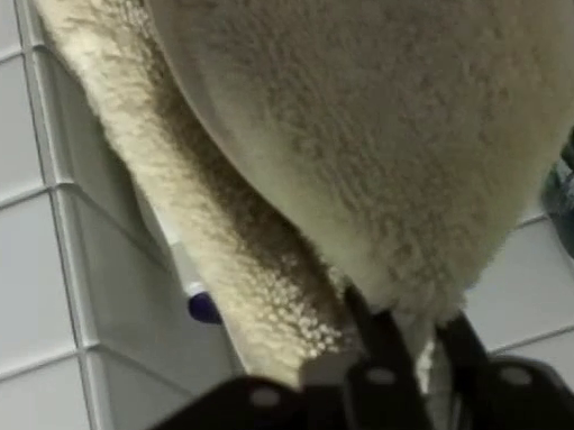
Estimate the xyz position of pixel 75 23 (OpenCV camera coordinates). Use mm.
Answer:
(-42, -38, 164)

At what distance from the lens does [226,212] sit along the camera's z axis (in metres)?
0.157

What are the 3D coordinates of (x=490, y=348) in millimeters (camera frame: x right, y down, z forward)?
(129, 86, 527)

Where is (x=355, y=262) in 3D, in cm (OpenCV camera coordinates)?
(1.2, 0.8, 14.6)

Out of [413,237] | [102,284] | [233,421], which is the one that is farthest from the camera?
[102,284]

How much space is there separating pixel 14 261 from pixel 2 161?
1.82 inches

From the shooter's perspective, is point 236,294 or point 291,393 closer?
point 291,393

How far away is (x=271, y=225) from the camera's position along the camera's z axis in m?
0.156

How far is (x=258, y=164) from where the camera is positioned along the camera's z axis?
150 mm

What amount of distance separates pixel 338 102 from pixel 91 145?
0.265 m

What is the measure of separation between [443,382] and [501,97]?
2.00 inches

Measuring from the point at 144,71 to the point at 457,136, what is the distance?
6.3 cm

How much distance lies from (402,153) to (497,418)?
5.0 cm

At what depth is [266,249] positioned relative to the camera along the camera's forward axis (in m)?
0.154

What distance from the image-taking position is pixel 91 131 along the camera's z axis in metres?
0.399

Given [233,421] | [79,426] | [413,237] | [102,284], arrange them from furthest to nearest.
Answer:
[102,284], [79,426], [413,237], [233,421]

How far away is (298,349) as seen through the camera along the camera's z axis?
0.154 meters

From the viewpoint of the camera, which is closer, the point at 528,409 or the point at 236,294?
the point at 528,409

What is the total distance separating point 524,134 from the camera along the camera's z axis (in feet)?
0.473

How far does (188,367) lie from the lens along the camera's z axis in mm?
428

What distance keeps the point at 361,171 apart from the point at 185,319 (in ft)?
1.072

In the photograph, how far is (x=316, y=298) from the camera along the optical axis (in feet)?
0.496

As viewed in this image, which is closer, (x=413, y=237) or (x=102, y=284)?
(x=413, y=237)
